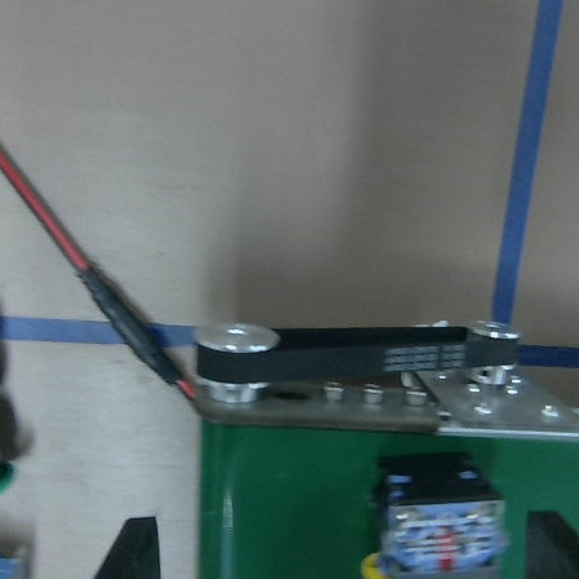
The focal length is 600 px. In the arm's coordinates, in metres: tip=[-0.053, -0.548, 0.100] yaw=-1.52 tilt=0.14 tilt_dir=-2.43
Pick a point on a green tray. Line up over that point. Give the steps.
Green tray: pixel (288, 526)
Spot straight below the gripper: (317, 457)
Gap right in the picture: about -0.010 m
Gap up in the picture: about -0.026 m
Picture right, in the arm's axes = (cos(yaw), sin(yaw)) = (cos(-1.52), sin(-1.52)) = (0.051, -0.999)
Picture up, in the arm's axes = (-sin(yaw), cos(yaw)) = (0.999, 0.051)
Move = gap right * picture right + gap up * picture up = -0.010 * (0.051, -0.999) + (-0.026) * (0.999, 0.051) = (-0.026, 0.009) m
New position = tip + move = (-0.053, -0.548) + (-0.026, 0.009) = (-0.079, -0.539) m
Distance to move = sqrt((-0.026)^2 + 0.009^2) = 0.028 m
Lined up before the move (within 0.02 m)? 0.028 >= 0.02, so no
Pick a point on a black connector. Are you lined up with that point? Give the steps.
Black connector: pixel (133, 330)
Spot straight below the gripper: (317, 457)
Gap right in the picture: about -0.070 m
Gap up in the picture: about 0.031 m
Picture right, in the arm's axes = (cos(yaw), sin(yaw)) = (cos(-1.52), sin(-1.52)) = (0.051, -0.999)
Picture up, in the arm's axes = (-sin(yaw), cos(yaw)) = (0.999, 0.051)
Move = gap right * picture right + gap up * picture up = -0.070 * (0.051, -0.999) + 0.031 * (0.999, 0.051) = (0.027, 0.072) m
New position = tip + move = (-0.053, -0.548) + (0.027, 0.072) = (-0.026, -0.476) m
Distance to move = sqrt(0.027^2 + 0.072^2) = 0.077 m
Lined up (within 0.02 m)? 0.077 >= 0.02, so no
